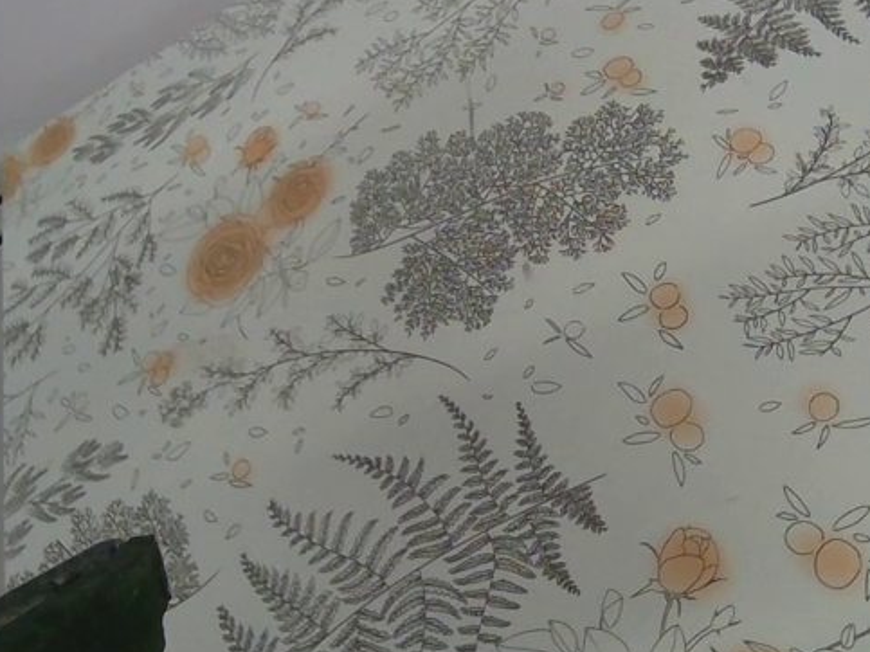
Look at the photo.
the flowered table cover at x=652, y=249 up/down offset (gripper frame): 23 mm down
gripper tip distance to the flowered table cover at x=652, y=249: 176 mm
